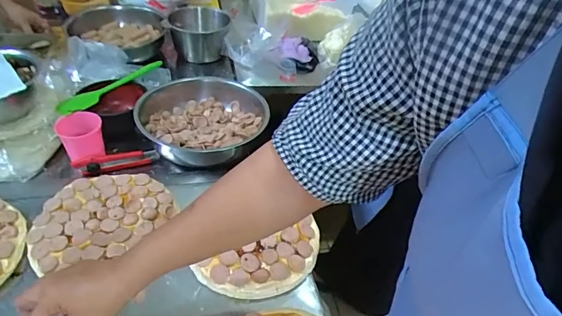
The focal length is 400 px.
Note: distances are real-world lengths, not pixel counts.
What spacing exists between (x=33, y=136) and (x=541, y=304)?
0.863 meters

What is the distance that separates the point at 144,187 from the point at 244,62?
532 mm

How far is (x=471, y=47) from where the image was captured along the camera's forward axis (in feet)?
0.670

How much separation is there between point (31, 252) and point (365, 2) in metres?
1.219

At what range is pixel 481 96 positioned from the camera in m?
0.215

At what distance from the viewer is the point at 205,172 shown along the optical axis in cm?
77.2

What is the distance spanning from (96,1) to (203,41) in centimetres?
47.2

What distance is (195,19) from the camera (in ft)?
3.801

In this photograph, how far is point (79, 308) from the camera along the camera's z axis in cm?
40.8

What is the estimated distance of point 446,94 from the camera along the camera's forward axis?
0.743 feet

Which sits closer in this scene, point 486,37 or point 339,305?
point 486,37

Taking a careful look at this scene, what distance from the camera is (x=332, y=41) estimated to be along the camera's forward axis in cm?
114.6

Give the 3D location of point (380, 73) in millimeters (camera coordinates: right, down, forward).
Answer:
(68, -57, 271)

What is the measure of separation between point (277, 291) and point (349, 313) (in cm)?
97.0

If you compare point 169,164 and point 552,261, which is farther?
point 169,164

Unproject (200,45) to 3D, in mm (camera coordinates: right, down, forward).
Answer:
(-218, -305, 1083)

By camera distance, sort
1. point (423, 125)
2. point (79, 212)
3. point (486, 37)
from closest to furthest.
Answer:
1. point (486, 37)
2. point (423, 125)
3. point (79, 212)

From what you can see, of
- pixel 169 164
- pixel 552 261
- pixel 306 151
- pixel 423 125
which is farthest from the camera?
pixel 169 164

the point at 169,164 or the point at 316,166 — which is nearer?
the point at 316,166

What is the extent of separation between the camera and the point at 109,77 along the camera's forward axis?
3.042 feet

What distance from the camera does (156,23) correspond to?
3.829 feet

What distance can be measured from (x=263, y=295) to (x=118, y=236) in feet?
0.729

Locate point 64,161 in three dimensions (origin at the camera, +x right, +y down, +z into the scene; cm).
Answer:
(-42.9, 0.7, 79.2)
